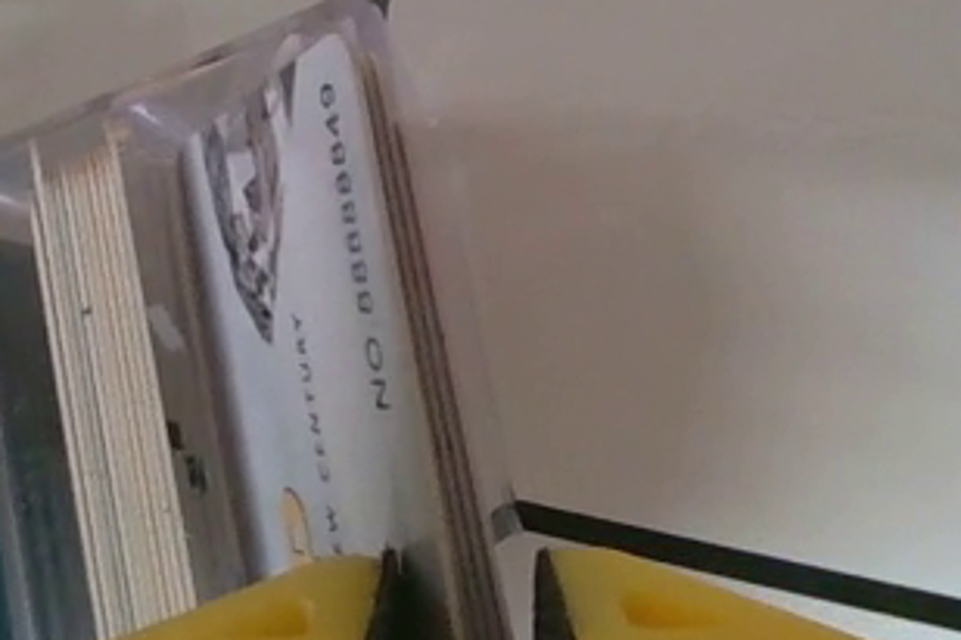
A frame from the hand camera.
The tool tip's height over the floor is 7.5 centimetres.
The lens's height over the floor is 16.4 centimetres.
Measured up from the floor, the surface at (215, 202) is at 6.9 centimetres.
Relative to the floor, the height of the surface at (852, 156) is 0.0 centimetres.
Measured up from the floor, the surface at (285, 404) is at 7.0 centimetres.
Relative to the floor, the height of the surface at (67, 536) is 5.9 centimetres.
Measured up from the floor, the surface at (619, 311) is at 0.0 centimetres.
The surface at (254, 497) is 6.7 centimetres above the floor.
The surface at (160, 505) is 6.4 centimetres above the floor.
